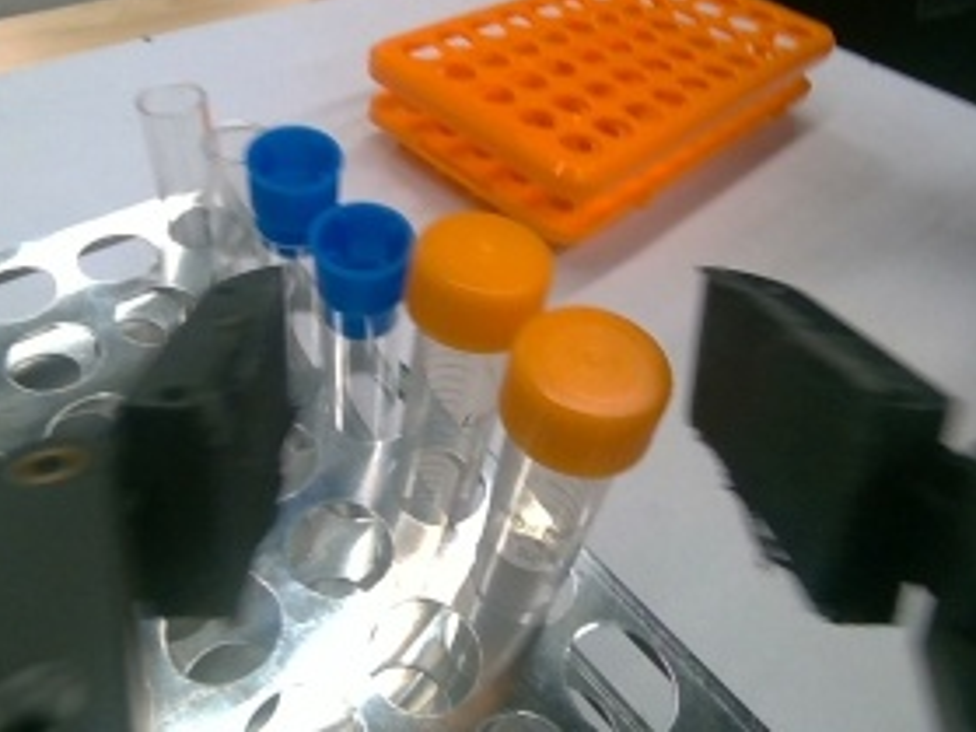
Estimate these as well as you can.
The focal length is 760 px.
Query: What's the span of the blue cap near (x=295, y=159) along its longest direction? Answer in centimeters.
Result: Roughly 2.1 cm.
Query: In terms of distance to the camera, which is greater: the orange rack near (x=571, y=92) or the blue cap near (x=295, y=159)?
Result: The orange rack.
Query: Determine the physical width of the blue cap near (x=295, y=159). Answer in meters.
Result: Roughly 0.014 m.
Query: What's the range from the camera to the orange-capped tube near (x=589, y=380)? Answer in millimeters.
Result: Roughly 93 mm.
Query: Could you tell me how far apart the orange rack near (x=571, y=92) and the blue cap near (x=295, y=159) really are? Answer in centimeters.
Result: Roughly 22.3 cm.
